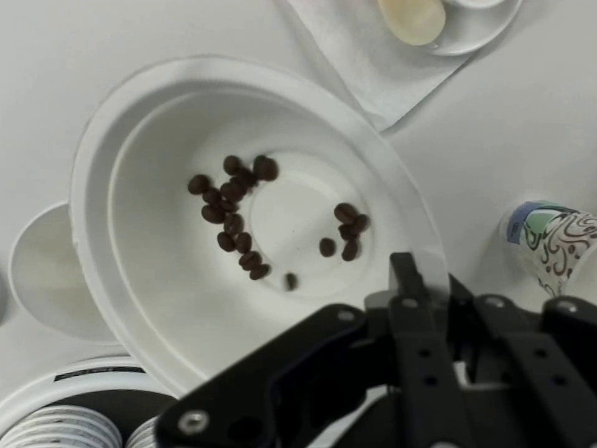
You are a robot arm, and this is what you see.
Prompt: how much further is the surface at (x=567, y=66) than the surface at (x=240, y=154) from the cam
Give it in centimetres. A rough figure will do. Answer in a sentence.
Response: It's 17 centimeters deeper.

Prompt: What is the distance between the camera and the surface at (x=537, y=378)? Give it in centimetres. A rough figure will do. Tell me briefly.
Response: 9 centimeters or so.

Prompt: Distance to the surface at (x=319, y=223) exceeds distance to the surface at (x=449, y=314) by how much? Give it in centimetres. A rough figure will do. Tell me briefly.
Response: 9 centimeters, approximately.

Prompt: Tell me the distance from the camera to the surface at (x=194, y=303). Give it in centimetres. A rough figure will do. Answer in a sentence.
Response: The depth is 23 centimeters.

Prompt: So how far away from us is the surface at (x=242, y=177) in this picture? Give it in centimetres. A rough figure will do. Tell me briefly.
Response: 21 centimeters, roughly.

